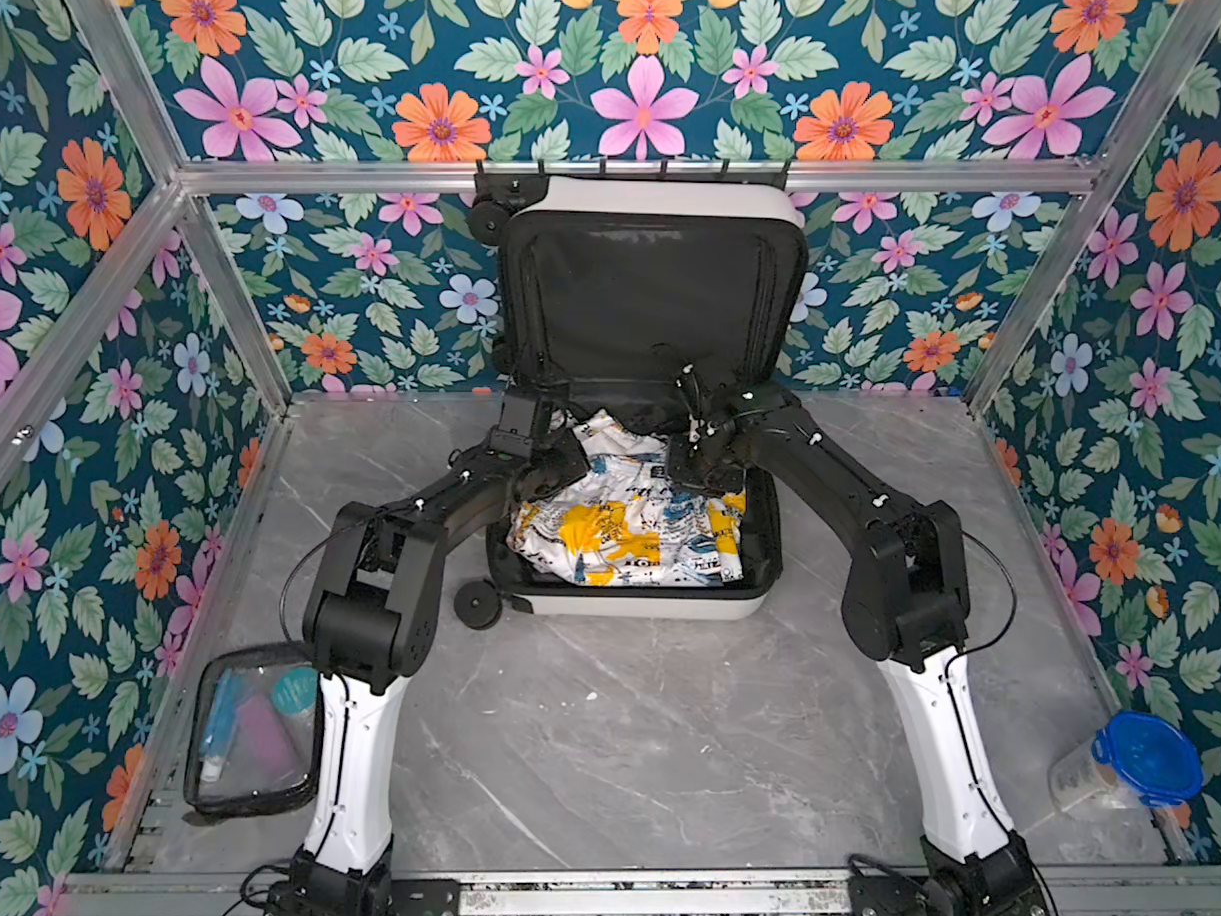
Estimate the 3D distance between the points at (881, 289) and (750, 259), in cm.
32.0
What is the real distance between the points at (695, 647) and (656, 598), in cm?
8.7
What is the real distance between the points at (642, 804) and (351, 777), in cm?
35.4
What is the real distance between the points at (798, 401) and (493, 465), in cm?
32.6
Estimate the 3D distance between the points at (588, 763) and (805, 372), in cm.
72.5
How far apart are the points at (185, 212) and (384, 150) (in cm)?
27.3
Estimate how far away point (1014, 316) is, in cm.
112.2
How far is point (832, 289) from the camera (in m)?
1.099
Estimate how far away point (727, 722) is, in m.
0.889
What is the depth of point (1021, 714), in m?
0.892
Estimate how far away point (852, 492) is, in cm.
65.4
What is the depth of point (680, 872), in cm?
78.3
